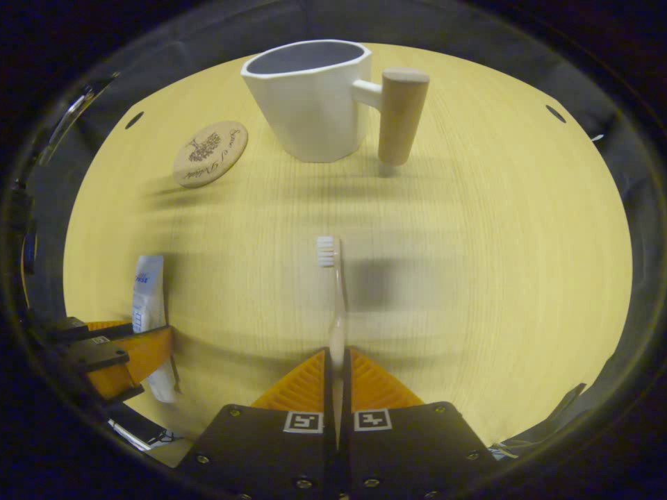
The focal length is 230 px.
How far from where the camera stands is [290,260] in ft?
0.51

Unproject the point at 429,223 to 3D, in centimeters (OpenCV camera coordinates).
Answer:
(7.0, -2.2, 15.3)

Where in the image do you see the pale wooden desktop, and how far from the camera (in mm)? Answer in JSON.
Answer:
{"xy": [480, 264], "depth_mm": 144}

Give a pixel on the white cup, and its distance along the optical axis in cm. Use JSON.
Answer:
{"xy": [307, 98], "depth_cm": 9.3}

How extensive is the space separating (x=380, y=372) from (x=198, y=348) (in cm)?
15.1

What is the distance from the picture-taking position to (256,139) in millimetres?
179

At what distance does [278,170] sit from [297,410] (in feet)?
0.61

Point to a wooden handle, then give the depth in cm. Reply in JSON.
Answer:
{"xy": [400, 114], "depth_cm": 8.8}

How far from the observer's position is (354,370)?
0.11 meters

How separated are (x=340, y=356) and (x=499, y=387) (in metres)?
0.16

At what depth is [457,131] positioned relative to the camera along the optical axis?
0.551 feet

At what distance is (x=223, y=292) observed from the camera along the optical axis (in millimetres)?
156

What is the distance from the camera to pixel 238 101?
0.645 ft

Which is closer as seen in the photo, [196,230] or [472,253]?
[472,253]

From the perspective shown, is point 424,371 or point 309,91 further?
point 424,371

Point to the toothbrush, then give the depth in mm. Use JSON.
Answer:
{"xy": [338, 337], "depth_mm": 142}

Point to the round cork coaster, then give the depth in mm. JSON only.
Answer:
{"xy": [210, 153], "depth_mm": 175}

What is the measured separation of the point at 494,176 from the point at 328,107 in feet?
0.52

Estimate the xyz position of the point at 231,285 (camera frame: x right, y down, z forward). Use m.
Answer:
(-0.078, 0.030, 0.157)

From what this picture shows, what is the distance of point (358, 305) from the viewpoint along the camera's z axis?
0.15 metres

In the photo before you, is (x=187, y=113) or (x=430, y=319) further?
(x=187, y=113)

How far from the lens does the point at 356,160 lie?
167 mm
